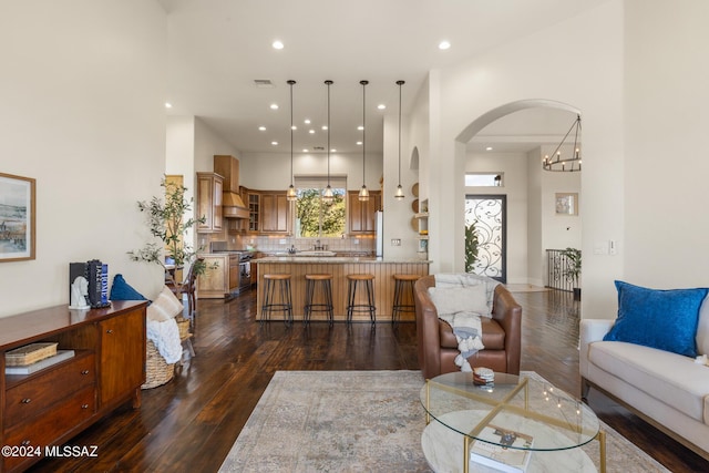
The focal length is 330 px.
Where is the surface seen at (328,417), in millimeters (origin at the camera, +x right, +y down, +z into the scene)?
(-187, 1299, 2395)

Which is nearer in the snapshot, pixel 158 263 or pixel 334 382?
pixel 334 382

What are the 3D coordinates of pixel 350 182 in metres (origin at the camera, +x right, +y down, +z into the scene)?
(-0.11, -1.57, 9.62)

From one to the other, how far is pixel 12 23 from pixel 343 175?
7822mm

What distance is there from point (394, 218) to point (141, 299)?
501 centimetres

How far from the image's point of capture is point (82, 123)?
2.64 metres

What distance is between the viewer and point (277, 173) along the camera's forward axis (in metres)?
9.78

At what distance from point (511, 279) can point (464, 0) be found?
7.49 metres

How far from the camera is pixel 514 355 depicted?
288 cm

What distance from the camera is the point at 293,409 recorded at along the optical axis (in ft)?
8.21

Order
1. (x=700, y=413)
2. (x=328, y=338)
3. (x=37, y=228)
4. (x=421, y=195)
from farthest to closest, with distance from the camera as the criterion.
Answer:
(x=421, y=195), (x=328, y=338), (x=37, y=228), (x=700, y=413)

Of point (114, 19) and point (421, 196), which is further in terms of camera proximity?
point (421, 196)

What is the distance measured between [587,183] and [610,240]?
0.65 m

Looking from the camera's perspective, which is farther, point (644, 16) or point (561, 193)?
point (561, 193)

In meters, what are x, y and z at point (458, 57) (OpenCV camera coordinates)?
(1.46, -2.53, 4.68)

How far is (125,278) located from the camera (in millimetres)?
3242

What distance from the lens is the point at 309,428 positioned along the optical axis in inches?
88.7

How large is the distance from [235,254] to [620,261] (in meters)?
6.89

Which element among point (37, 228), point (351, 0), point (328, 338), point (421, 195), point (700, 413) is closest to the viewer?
point (700, 413)

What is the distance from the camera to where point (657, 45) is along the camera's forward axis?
9.93 ft

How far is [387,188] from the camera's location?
6996 millimetres

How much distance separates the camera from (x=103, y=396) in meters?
2.19

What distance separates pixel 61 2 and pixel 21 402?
2.72 m
